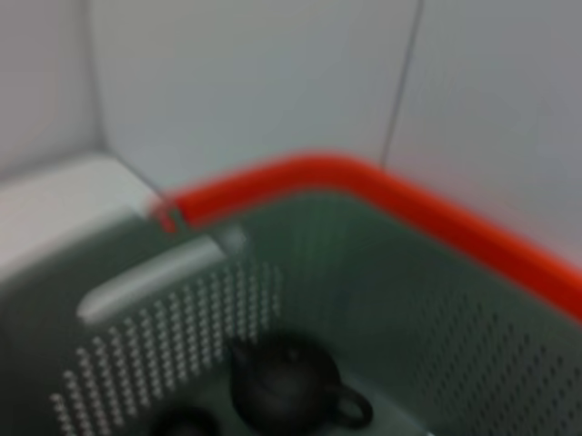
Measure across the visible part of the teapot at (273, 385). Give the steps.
Real size ~ 7.9 cm
Edges: (230, 391), (340, 377)
Size in the image = sqrt((340 - 230)**2 + (391 - 377)**2) = 111 px
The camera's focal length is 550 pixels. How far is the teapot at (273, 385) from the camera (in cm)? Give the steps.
Distance = focal length * real size / size in the image = 550 * 7.9 / 111 = 39.1 cm
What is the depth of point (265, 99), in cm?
43.7
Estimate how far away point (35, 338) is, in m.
0.28
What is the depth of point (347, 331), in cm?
42.2
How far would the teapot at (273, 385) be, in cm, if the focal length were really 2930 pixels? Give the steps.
Distance = focal length * real size / size in the image = 2930 * 7.9 / 111 = 208.5 cm
